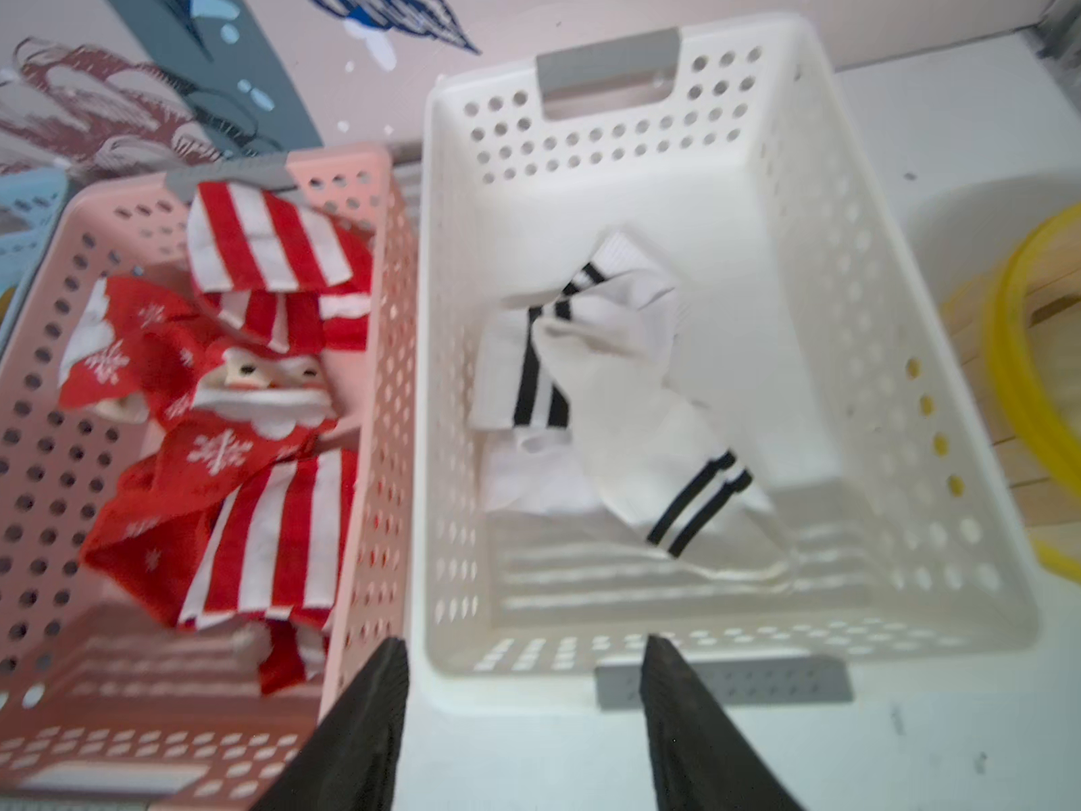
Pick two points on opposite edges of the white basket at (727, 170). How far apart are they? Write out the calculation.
Real size ≈ 20.8 cm
Edges: (417, 395), (939, 325)
Size in pixels = √((939 - 417)² + (395 - 325)²) = 527 px
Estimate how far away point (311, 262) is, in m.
0.26
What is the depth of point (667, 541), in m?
0.23
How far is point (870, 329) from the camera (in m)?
0.20
